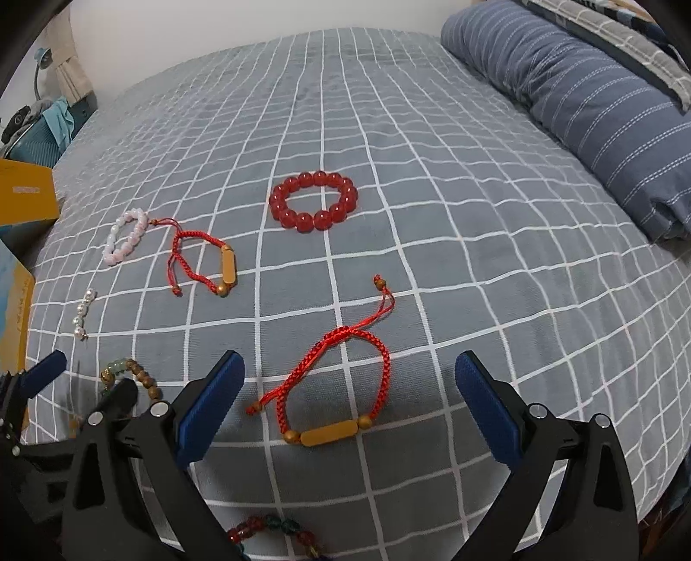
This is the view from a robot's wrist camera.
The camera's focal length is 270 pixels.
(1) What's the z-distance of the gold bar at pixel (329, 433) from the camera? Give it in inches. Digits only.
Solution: 5
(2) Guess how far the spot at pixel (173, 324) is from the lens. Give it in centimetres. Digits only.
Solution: 15
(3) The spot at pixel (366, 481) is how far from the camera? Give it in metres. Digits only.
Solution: 0.11
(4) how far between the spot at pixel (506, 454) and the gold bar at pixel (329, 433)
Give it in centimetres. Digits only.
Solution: 8
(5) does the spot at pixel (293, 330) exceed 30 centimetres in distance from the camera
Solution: no
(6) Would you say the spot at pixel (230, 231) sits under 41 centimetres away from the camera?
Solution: yes
